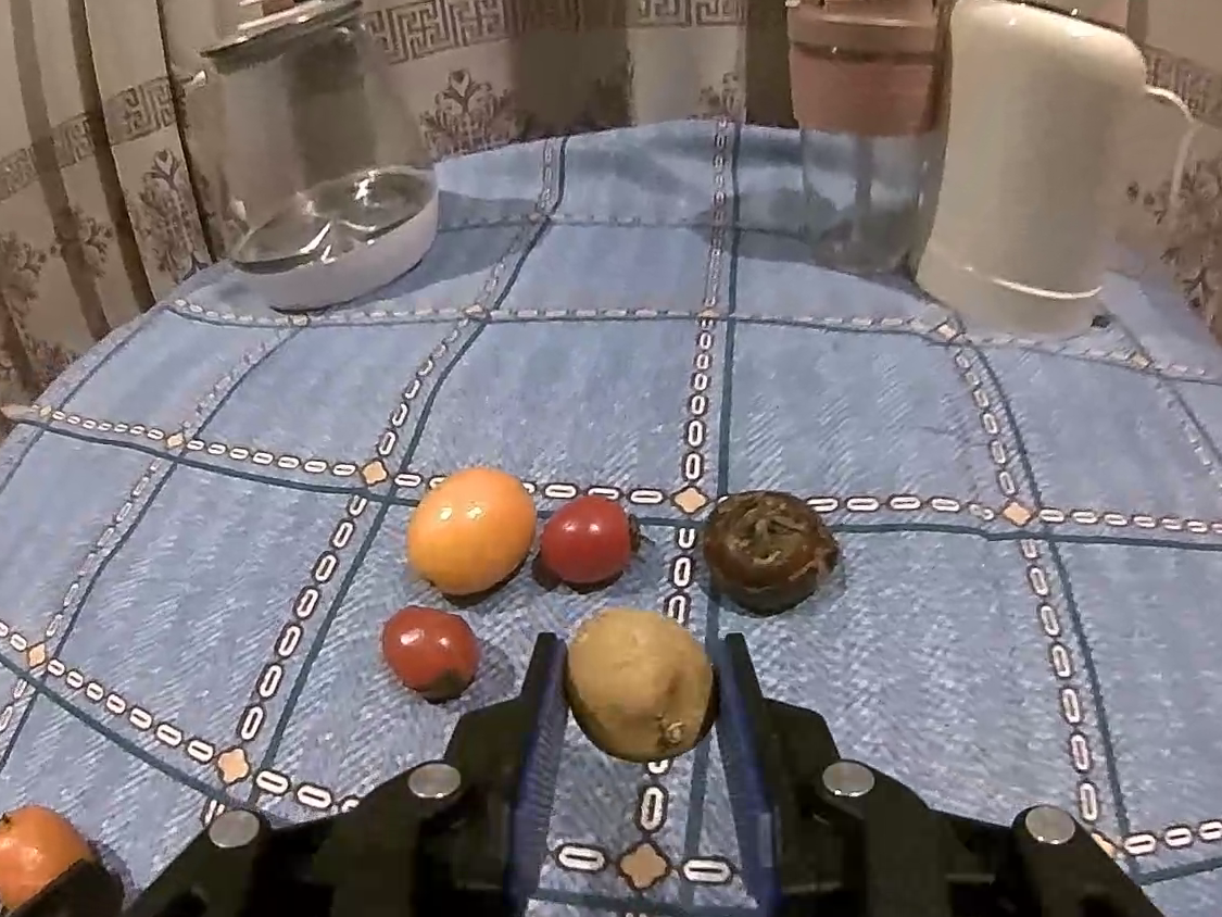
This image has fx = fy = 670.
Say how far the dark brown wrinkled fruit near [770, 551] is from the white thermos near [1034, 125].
Close to 26.0 centimetres.
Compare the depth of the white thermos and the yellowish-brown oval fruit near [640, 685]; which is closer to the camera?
the yellowish-brown oval fruit
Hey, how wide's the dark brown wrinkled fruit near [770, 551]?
It measures about 4.2 centimetres.
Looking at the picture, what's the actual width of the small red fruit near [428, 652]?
3.0 centimetres, roughly.
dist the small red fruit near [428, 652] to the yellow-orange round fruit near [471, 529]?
I get 4.2 centimetres.
